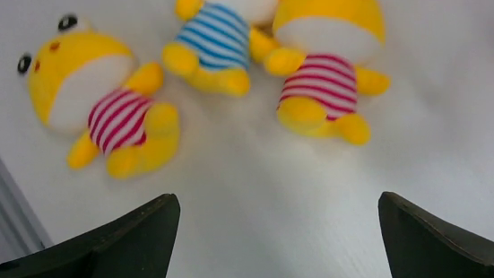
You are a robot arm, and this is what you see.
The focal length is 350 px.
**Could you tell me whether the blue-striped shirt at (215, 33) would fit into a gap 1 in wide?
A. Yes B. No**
B

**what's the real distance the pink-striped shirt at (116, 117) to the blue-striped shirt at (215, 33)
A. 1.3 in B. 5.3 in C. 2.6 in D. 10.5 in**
B

